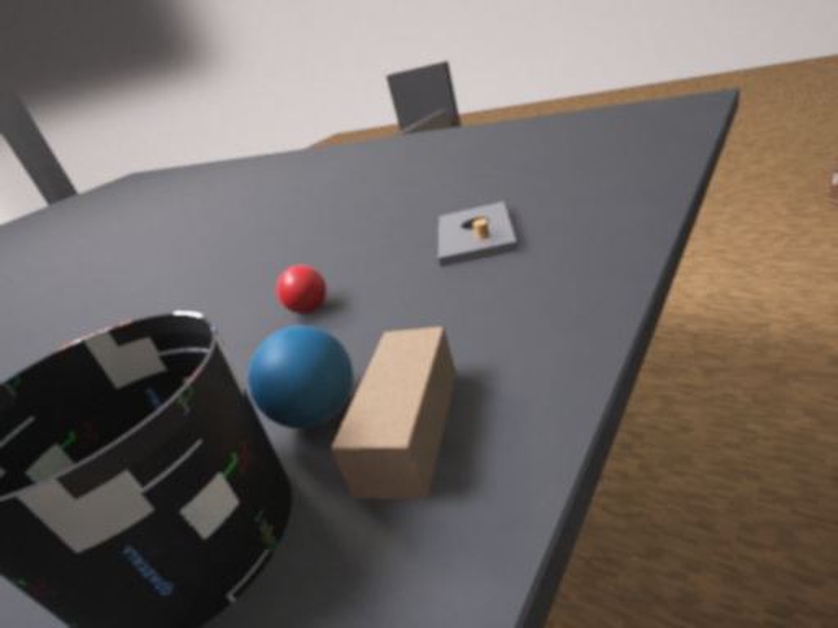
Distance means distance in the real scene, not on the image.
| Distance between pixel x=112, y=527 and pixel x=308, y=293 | 10 in |
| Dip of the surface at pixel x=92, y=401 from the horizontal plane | 87 degrees |
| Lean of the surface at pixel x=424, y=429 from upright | 0 degrees |
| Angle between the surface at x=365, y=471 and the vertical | 0 degrees |
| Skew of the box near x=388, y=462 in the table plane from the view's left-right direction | 78 degrees |
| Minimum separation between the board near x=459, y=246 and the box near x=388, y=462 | 6 in |
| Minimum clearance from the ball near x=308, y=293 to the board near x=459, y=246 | 4 in |
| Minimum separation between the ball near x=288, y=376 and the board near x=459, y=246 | 7 in |
